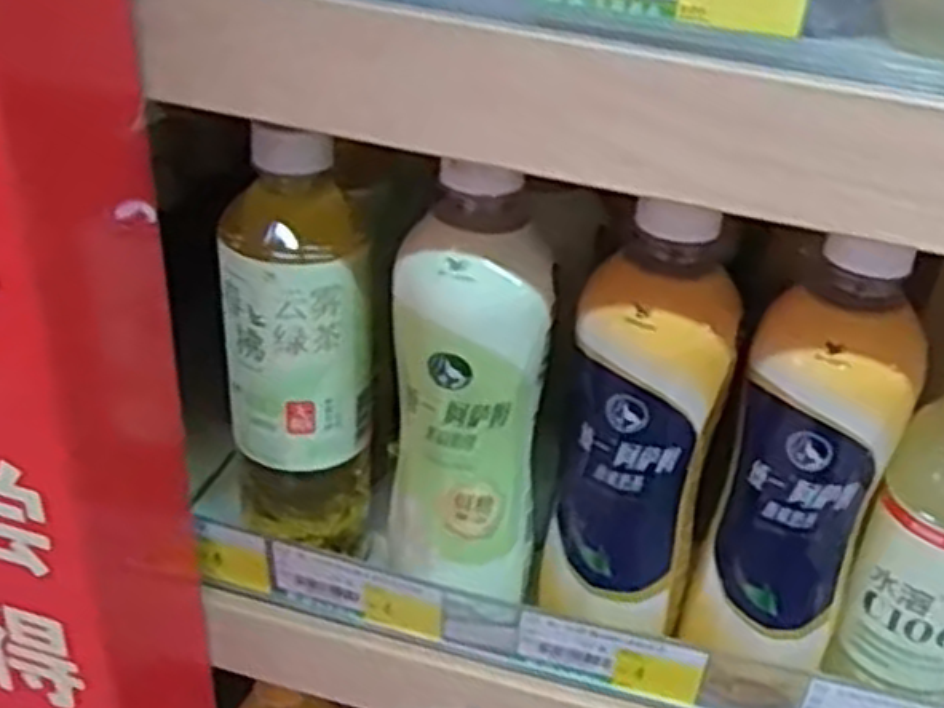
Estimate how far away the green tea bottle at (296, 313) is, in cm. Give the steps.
Edge pixels: (290, 128), (301, 545)
Real size ≈ 17.8 cm
Size in the image = sqrt((301 - 290)^2 + (545 - 128)^2) = 417 px
Focal length ≈ 1080 px
Depth = focal length * real size / size in the image = 1080 * 17.8 / 417 = 46.1 cm
